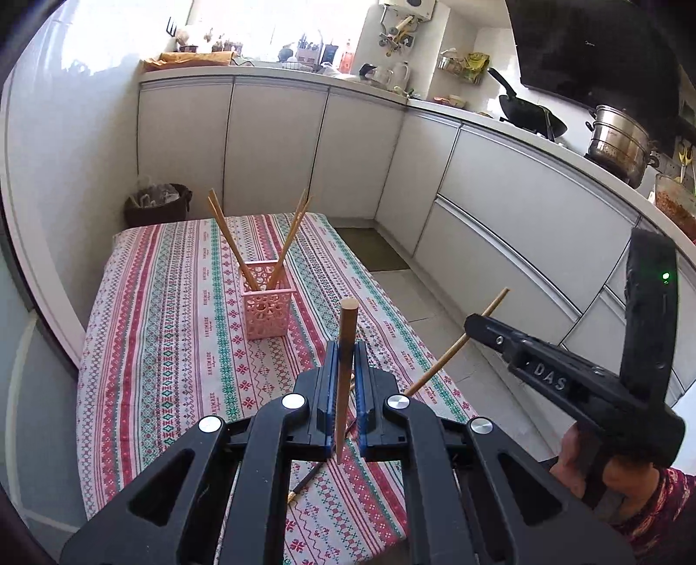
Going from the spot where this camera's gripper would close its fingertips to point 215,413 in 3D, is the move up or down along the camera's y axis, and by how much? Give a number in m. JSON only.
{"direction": "down", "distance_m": 0.134}

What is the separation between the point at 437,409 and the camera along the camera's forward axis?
0.37 meters

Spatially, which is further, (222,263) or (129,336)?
(222,263)

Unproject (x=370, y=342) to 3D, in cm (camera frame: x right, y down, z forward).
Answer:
(3.8, 10.0, 45.4)

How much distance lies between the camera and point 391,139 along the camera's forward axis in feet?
3.87

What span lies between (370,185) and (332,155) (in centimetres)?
27.8

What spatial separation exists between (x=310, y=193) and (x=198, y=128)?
61.9 centimetres

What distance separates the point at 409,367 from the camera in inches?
16.81

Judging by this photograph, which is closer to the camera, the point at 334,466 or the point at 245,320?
the point at 334,466

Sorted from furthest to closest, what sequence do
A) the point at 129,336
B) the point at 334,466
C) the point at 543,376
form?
the point at 129,336, the point at 334,466, the point at 543,376

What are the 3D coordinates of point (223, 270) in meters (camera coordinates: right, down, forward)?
(-0.257, -0.029, 0.512)

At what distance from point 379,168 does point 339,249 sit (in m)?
0.81

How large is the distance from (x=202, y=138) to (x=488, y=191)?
3.624 ft

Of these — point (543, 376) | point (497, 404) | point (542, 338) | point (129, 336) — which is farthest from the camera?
point (497, 404)

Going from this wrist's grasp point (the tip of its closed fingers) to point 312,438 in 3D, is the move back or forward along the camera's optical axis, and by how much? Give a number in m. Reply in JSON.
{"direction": "back", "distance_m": 0.065}

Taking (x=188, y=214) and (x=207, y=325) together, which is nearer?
(x=207, y=325)

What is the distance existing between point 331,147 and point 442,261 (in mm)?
705

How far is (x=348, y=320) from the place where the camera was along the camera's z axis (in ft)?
0.37

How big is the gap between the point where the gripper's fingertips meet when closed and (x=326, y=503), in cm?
24.2

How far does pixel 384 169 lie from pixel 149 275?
1.18 meters

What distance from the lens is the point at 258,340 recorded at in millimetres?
408

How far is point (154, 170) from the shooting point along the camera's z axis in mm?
829

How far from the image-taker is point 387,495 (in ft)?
0.83

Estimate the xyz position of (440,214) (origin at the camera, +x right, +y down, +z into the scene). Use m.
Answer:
(0.377, -0.287, 1.026)

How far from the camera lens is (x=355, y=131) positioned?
109.7cm

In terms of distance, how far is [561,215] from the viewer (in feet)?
1.86

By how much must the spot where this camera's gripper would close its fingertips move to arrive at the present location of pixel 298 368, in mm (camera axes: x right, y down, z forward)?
(-75, 91, 254)
